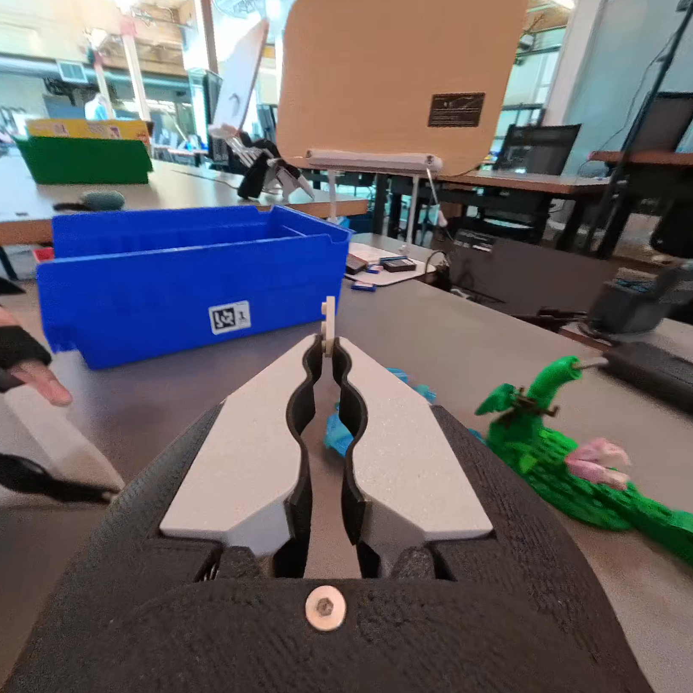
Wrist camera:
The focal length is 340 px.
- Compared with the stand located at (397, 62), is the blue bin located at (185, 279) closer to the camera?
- Yes
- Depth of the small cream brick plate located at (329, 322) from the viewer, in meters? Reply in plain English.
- The distance between the lens and the small cream brick plate located at (329, 322) is 0.141 meters.
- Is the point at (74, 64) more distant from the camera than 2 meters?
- Yes
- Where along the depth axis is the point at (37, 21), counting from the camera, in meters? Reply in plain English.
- The depth of the point at (37, 21) is 4.516 meters.
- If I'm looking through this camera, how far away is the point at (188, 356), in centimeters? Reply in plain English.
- The distance between the lens and the point at (188, 356) is 33.1 centimeters.
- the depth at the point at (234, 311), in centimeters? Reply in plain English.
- The camera is separated from the point at (234, 311) by 34.7 centimeters.
